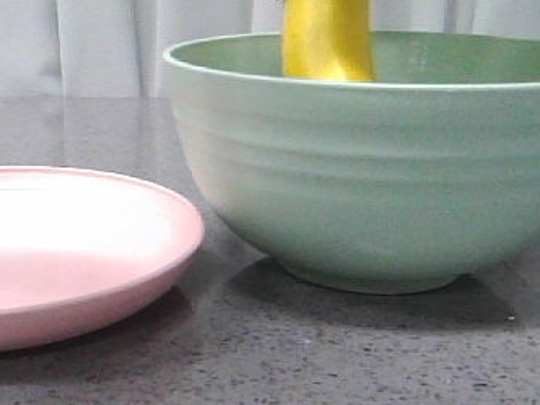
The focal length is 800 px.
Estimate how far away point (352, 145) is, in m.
0.278
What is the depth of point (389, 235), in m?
0.296
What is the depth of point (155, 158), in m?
0.888
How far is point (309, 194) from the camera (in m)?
0.295
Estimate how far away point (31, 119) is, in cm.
84.4
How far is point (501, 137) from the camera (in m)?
0.273
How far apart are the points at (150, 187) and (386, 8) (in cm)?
51.6
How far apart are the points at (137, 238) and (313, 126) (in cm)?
14.5
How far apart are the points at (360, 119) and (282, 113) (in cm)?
2.8
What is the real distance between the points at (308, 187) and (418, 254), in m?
0.050
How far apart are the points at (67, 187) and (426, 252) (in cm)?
21.0
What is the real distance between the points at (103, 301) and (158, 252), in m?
0.104
